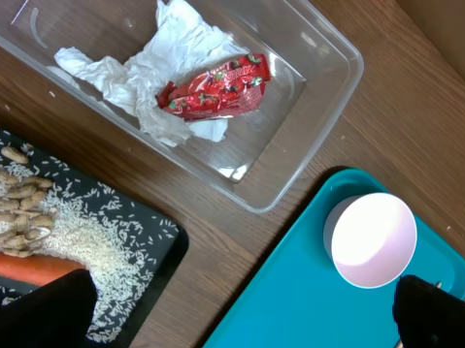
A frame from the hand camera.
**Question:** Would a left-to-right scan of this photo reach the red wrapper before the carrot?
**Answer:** No.

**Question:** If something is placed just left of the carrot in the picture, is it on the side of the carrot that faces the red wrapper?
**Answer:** No.

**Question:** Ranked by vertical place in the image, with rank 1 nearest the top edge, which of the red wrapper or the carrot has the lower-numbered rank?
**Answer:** The red wrapper.

